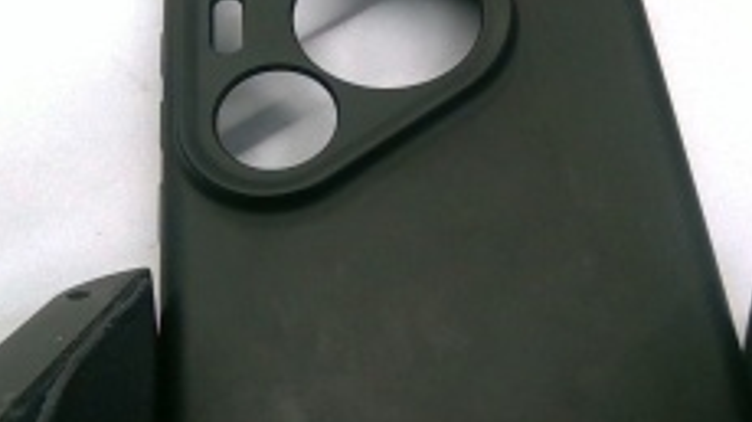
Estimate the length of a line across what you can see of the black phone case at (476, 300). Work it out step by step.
Real size ~ 7.0 cm
Edge pixels: (165, 300), (724, 300)
Size in pixels = 724 - 165 = 559 px
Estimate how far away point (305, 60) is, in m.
0.110
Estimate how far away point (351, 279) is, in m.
0.099
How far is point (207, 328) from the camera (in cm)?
8.8
